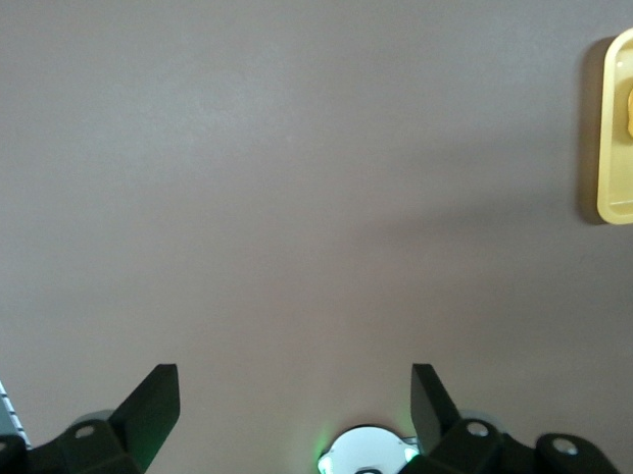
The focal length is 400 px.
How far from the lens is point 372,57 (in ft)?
1.81

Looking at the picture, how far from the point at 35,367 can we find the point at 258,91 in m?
0.65

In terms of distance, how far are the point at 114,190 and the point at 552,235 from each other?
2.253ft

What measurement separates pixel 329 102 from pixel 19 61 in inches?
18.10

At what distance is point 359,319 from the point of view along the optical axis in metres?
0.66

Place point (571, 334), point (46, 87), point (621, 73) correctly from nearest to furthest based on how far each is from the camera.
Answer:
point (621, 73)
point (46, 87)
point (571, 334)

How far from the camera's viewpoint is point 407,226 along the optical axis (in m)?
0.61

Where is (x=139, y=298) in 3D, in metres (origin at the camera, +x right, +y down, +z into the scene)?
(-0.302, 0.105, 0.675)

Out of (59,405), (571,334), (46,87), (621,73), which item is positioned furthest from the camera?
(59,405)

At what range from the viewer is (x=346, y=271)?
63.7cm

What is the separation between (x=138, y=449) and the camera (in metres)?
0.12

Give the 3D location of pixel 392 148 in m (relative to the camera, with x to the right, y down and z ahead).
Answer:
(0.112, -0.131, 0.582)

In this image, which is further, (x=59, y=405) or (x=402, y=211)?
(x=59, y=405)

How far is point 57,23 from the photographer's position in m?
0.57

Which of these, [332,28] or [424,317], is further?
[424,317]

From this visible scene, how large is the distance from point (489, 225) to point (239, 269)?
40.0 cm

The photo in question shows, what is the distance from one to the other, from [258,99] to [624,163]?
54.0cm

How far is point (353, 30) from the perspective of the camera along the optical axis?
54.3cm

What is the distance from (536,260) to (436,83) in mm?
314

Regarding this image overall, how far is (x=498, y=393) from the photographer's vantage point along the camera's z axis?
67.7cm

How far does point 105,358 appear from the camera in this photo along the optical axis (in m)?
0.71

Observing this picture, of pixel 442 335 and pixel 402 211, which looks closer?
pixel 402 211

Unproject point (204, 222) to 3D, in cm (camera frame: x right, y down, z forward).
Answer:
(-17.8, -2.3, 63.2)
